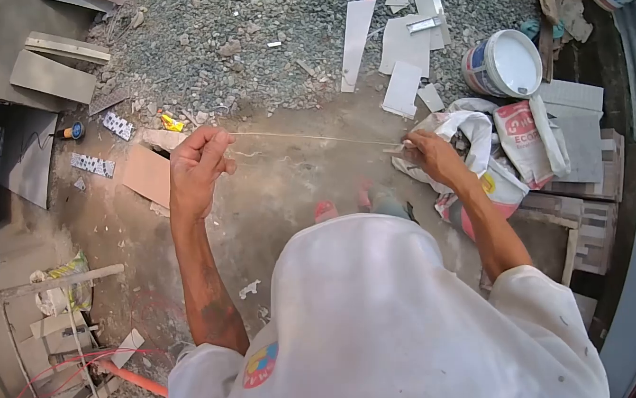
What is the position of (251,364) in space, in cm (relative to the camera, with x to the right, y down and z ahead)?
(-6.8, 15.9, 24.5)

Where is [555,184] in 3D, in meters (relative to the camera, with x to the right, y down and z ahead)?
(1.164, -0.076, 1.090)

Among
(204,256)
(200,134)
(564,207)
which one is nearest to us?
(200,134)

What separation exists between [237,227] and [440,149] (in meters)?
1.17

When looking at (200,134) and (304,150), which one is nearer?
(200,134)

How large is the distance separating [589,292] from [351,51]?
169.2cm

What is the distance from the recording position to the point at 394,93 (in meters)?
1.37

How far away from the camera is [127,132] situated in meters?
1.33

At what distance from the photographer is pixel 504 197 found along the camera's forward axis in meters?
1.08

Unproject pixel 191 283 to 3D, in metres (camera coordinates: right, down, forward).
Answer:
(-0.166, 0.108, 0.344)

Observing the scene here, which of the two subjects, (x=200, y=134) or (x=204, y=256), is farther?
(x=204, y=256)

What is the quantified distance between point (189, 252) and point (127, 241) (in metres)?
1.44

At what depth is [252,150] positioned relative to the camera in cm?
141.9

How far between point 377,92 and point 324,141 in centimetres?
37.3

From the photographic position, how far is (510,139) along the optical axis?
3.683ft

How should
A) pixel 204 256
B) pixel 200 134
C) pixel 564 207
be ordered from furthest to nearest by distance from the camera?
pixel 564 207 > pixel 204 256 > pixel 200 134

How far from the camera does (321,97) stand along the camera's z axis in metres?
1.39

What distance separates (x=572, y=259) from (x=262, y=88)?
1706mm

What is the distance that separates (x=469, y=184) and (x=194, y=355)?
1.580ft

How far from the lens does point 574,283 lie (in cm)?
92.2

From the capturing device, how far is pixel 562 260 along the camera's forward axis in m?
0.98

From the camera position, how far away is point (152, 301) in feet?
4.77
